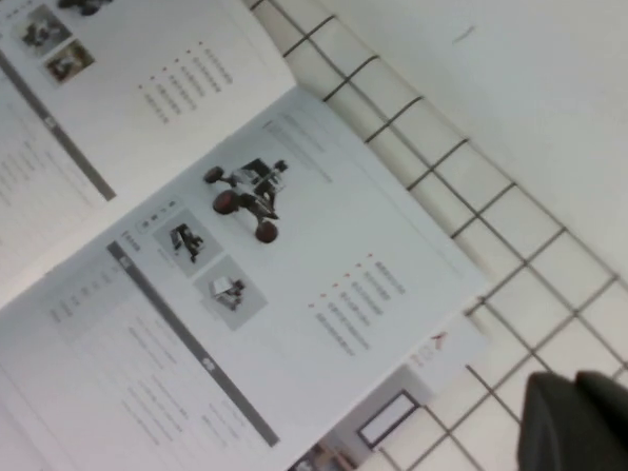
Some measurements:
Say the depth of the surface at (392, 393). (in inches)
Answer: 16.9 in
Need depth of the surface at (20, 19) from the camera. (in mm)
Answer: 464 mm
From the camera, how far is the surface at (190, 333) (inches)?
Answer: 16.8 in
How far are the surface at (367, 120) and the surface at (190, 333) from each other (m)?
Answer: 0.206 m
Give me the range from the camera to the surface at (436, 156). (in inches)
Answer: 19.1 in
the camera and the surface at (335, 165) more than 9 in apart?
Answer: yep
